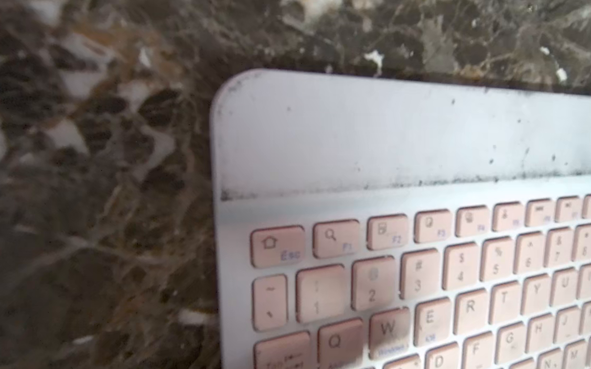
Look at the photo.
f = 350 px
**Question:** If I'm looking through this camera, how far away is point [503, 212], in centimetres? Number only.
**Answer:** 11.3

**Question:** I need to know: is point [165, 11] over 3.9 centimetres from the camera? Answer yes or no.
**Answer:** Yes.

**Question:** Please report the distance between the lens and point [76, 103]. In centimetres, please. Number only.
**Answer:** 8.3

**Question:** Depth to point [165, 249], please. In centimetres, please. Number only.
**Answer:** 9.2

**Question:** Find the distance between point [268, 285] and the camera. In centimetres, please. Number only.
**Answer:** 9.3

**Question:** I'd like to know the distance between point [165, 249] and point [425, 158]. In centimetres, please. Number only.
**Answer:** 7.4

